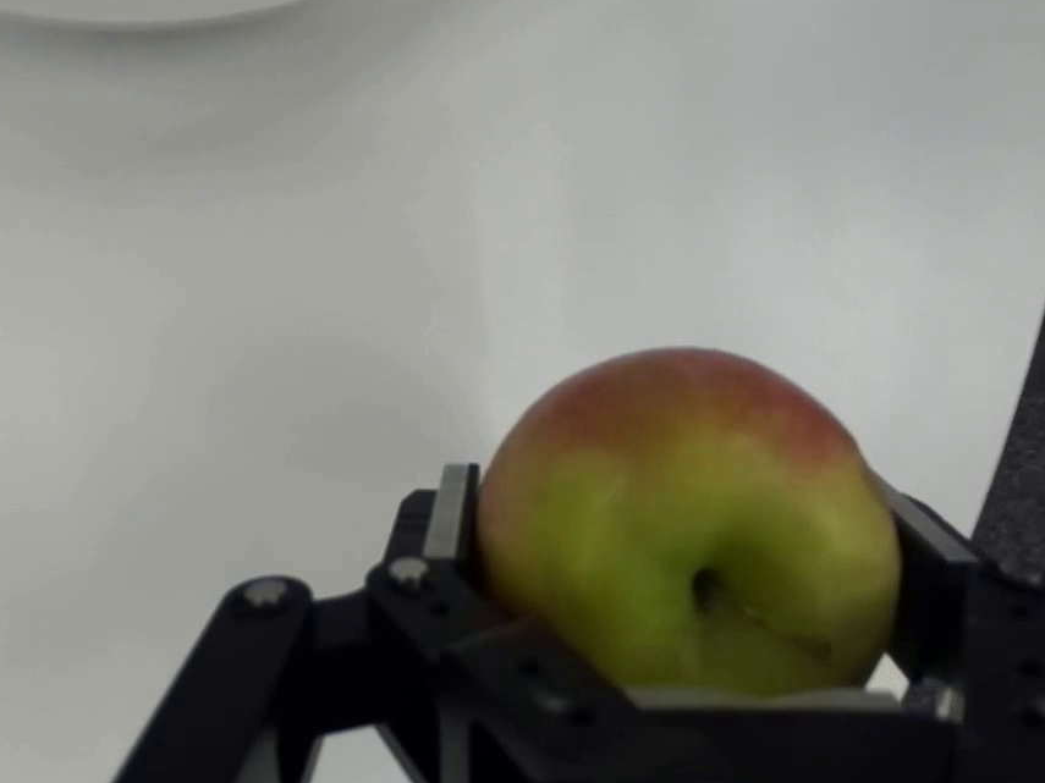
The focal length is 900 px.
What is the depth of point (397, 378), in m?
0.22
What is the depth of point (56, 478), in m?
0.21
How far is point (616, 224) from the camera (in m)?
0.23
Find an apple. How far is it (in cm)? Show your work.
Position in the image: (682, 516)
Endpoints: (479, 505), (895, 534)
Span in pixels = √((895 - 479)² + (534 - 505)²) = 417 px
Physical span ≈ 6.2 cm
Depth = focal length · physical span / span in pixels = 900 · 6.2 / 417 = 13.4 cm
